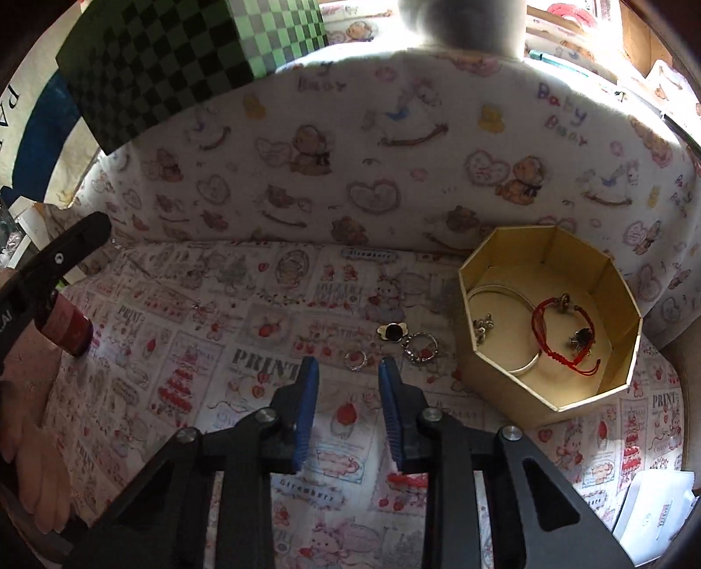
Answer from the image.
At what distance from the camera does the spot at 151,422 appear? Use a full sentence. Measured from the camera, the spot at 151,422 is 14.5 centimetres away.
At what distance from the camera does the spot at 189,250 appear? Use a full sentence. Measured from the camera, the spot at 189,250 is 24.3 centimetres away.
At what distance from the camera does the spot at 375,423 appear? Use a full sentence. Measured from the camera, the spot at 375,423 is 13.4 centimetres away.
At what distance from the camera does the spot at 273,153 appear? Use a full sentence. Measured from the camera, the spot at 273,153 is 15.2 centimetres away.
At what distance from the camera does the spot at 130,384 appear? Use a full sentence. Measured from the camera, the spot at 130,384 is 16.3 centimetres away.
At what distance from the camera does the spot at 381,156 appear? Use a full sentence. Measured from the camera, the spot at 381,156 is 14.1 centimetres away.
